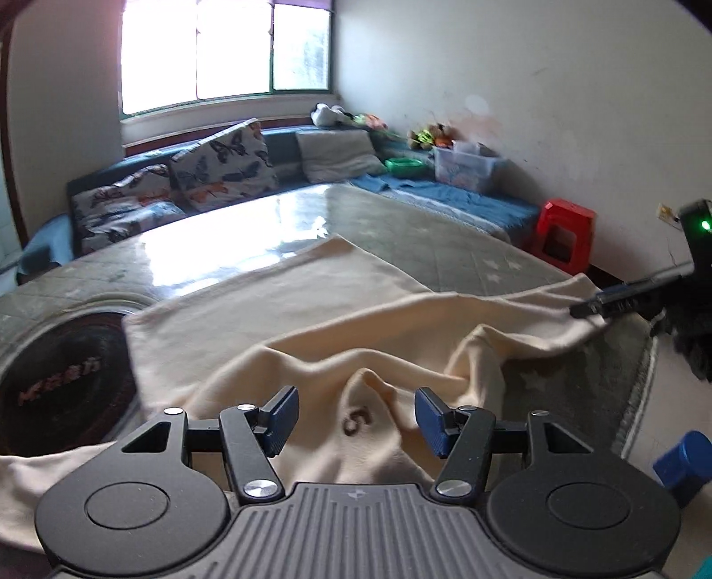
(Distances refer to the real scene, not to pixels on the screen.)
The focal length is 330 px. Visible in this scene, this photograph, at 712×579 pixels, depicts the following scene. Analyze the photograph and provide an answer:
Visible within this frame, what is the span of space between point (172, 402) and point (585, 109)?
85.84 inches

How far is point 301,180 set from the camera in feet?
6.96

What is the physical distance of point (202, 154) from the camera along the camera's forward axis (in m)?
1.62

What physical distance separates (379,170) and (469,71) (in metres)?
1.01

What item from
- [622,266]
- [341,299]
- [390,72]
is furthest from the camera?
[390,72]

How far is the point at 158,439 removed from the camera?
82mm

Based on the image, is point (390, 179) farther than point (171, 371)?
Yes

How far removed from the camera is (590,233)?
137.1 cm

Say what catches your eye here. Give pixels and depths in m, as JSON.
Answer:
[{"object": "cream knit garment", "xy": [285, 321], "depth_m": 0.291}]

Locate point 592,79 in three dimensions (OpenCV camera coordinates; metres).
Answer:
(1.329, -1.329, 1.149)

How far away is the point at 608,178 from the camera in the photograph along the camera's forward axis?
1372 mm

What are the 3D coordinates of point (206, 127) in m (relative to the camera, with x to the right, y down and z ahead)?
(-1.141, -1.411, 2.023)

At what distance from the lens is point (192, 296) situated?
0.33 m

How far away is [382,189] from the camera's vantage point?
1869 mm

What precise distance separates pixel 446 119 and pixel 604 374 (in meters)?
2.40

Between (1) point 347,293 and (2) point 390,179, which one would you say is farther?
(2) point 390,179

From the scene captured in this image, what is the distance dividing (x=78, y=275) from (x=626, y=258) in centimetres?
230.7

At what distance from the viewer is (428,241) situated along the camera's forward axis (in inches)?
18.07
